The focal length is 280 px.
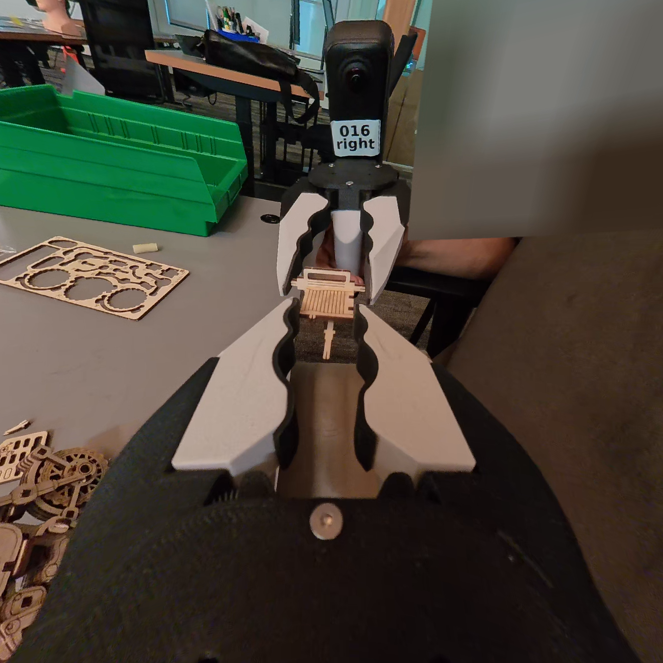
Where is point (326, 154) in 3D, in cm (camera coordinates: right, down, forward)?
(-3.2, -120.0, 188.6)

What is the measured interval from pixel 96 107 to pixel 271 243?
35.9cm

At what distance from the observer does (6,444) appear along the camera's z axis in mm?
176

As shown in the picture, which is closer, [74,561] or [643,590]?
[74,561]

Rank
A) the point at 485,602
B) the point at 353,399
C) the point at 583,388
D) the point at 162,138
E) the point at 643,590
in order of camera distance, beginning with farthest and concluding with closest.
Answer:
the point at 162,138 → the point at 353,399 → the point at 583,388 → the point at 643,590 → the point at 485,602

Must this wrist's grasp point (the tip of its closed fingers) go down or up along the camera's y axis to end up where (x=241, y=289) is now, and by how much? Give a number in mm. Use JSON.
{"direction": "up", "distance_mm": 35}

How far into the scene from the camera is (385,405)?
78mm

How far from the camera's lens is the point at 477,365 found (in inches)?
10.29

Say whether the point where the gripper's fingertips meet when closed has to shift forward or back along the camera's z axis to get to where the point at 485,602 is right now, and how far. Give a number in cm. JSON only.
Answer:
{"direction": "back", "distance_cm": 11.1}

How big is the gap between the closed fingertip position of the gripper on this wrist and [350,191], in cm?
11.7

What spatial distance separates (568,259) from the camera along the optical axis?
0.21 metres

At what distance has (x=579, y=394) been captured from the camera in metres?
0.18

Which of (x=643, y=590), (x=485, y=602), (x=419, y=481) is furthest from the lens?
(x=643, y=590)

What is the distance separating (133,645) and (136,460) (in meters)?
0.03

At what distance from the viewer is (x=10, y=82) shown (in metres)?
1.92

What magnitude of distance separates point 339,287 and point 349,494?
5.70 inches

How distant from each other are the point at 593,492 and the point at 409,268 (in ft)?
0.91

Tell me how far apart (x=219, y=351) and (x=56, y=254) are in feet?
0.75

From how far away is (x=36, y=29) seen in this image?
1.91 m

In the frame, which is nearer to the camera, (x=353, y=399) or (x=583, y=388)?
(x=583, y=388)

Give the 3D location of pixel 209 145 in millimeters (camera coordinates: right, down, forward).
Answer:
(-208, -316, 472)

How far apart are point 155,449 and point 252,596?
0.04m

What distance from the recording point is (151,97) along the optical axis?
2.52 m

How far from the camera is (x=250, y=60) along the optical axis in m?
1.16

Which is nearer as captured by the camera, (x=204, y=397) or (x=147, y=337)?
(x=204, y=397)

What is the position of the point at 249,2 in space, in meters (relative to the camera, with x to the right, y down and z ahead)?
(-1.425, -5.685, 4.813)

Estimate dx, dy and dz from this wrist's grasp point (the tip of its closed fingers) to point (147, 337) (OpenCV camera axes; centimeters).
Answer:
(-16.9, 2.0, 10.2)
